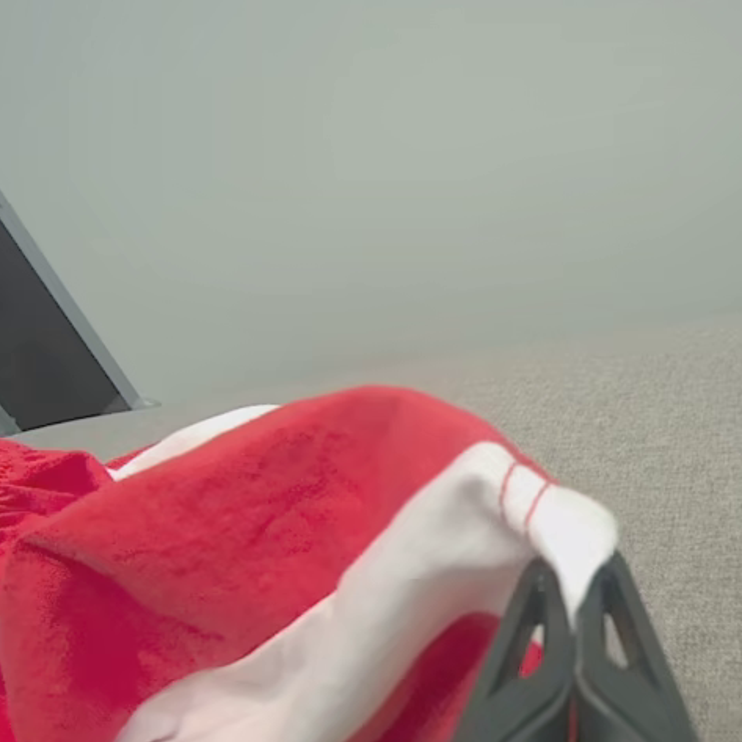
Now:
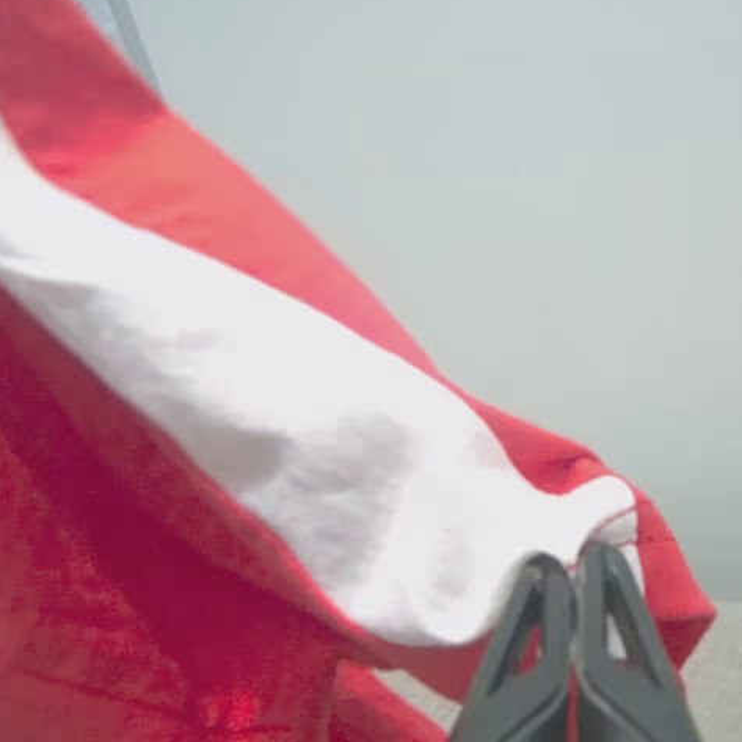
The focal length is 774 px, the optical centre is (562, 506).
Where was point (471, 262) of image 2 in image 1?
[205, 36]
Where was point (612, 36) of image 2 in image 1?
out of view
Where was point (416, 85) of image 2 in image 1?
out of view
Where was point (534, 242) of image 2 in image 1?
[268, 1]
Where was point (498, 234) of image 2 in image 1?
out of view
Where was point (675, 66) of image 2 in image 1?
out of view
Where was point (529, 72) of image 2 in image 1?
out of view
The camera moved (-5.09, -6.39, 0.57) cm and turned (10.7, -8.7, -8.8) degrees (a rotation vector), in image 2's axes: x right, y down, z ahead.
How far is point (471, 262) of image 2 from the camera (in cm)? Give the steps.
In image 1: (205, 36)
Lens distortion: too large to triangulate
Estimated depth ≈ 68.5 cm
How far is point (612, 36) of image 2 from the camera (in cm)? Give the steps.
In image 1: out of view, so can't triangulate
Estimated depth ≈ 55.4 cm
